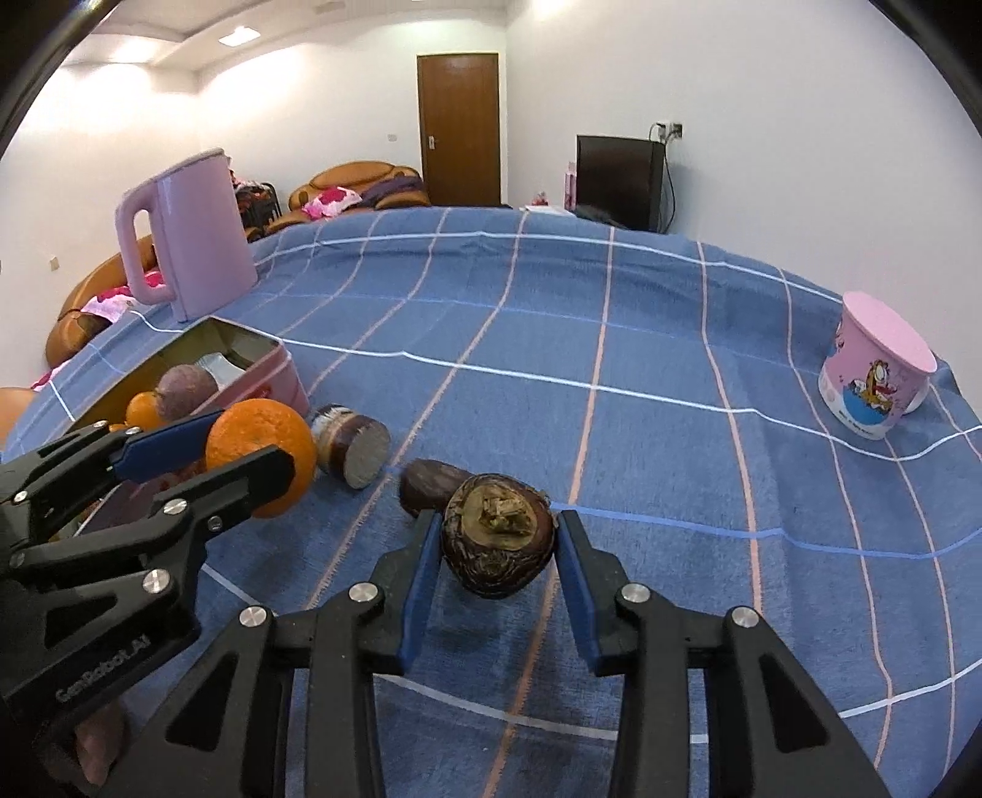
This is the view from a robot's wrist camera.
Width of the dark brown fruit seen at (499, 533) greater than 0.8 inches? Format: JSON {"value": true}
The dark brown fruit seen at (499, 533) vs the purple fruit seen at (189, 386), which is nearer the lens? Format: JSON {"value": "dark brown fruit"}
